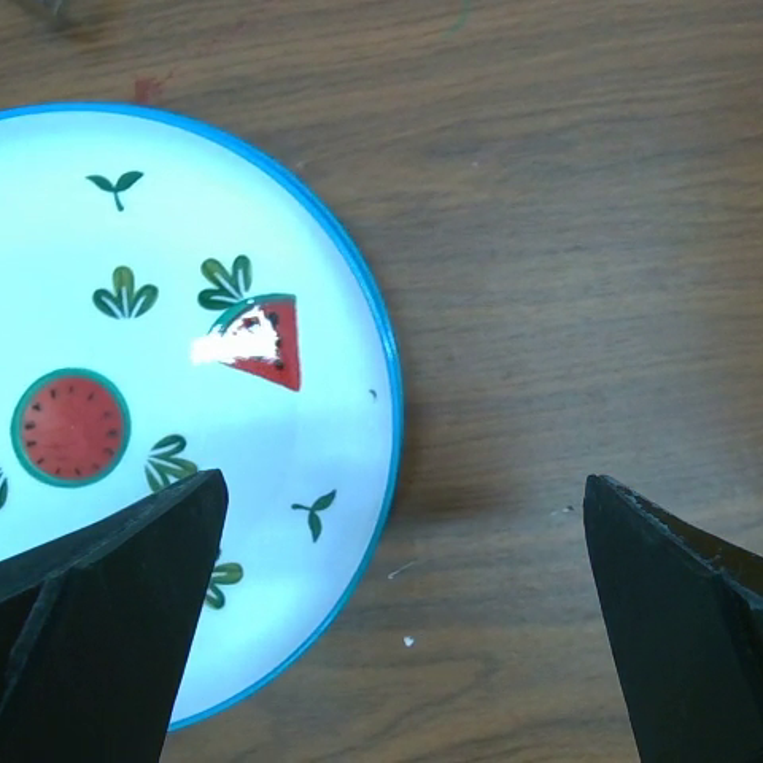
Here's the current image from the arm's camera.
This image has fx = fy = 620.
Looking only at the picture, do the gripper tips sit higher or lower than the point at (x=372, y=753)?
Higher
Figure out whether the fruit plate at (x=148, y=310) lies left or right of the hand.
Left
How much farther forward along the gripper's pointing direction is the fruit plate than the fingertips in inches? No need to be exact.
About 3 in
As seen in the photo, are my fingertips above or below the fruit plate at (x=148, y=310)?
Below
